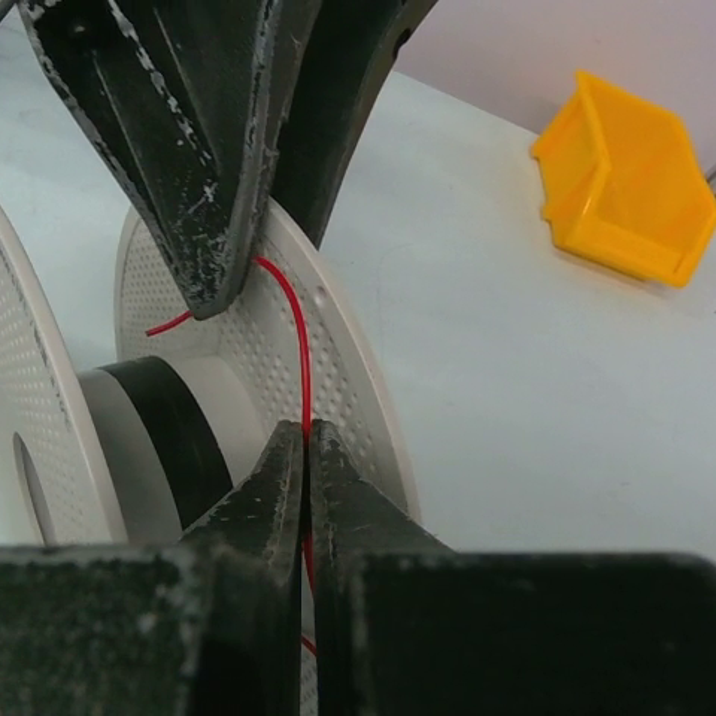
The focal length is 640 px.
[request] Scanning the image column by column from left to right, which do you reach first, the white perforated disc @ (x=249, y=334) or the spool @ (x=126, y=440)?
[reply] the spool
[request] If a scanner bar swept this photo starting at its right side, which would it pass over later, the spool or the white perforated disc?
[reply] the spool
